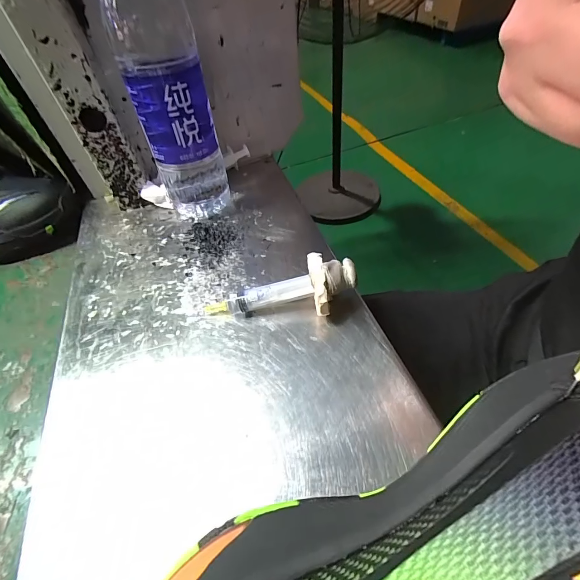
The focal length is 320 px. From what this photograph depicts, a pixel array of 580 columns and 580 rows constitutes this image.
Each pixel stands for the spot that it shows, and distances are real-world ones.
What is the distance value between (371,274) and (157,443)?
124.1 centimetres

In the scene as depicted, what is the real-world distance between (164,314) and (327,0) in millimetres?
1354

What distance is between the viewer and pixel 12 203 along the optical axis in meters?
0.348

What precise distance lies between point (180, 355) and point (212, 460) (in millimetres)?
80

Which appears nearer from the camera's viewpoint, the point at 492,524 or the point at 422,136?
the point at 492,524

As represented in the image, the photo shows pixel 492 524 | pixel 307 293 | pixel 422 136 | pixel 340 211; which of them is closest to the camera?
pixel 492 524

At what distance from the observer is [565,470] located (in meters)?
0.086

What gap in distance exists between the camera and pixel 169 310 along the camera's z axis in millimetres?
263

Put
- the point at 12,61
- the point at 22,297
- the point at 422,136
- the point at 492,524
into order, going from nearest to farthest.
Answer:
the point at 492,524 < the point at 12,61 < the point at 22,297 < the point at 422,136

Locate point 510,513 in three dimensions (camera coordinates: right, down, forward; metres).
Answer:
(0.057, 0.057, 0.082)

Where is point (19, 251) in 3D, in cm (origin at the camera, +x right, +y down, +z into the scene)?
(-30.5, -4.3, 36.4)

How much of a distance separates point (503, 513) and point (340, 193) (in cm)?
161.8

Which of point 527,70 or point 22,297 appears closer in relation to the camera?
point 527,70

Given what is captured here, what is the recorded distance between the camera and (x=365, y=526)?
104mm

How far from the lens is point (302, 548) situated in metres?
0.100

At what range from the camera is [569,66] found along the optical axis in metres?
0.101

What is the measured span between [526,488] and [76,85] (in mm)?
384

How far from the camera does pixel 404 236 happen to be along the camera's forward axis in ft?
4.825

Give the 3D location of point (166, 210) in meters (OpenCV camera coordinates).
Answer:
(-0.138, -0.088, 0.360)

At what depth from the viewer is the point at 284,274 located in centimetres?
27.8

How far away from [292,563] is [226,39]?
15.78 inches

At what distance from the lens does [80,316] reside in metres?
0.269

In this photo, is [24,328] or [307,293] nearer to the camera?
[307,293]
